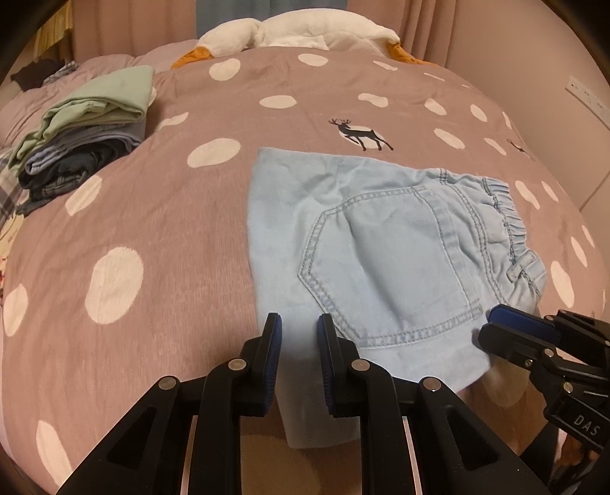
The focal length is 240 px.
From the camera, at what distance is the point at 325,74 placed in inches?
15.35

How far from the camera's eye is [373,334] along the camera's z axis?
0.121 m

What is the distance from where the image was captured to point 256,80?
14.59 inches

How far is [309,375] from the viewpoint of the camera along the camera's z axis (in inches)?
4.25

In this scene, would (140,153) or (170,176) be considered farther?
(140,153)

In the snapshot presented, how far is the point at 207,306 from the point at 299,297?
0.205 ft

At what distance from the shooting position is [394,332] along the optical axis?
12.0cm

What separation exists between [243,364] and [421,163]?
0.309m

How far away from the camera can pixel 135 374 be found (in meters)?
0.111

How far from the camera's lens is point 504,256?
5.24 inches

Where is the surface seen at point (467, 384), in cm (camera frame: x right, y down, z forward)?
(10.0, 7.6, 10.3)

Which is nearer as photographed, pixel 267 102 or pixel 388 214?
pixel 388 214

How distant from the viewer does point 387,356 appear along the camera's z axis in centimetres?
11.5

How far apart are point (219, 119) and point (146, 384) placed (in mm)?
358

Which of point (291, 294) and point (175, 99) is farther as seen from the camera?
point (175, 99)

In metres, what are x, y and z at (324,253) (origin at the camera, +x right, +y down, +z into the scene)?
(0.013, -0.004, 0.147)

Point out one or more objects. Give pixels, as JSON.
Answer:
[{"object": "white plush toy", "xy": [297, 30]}]

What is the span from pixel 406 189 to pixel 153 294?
0.205m
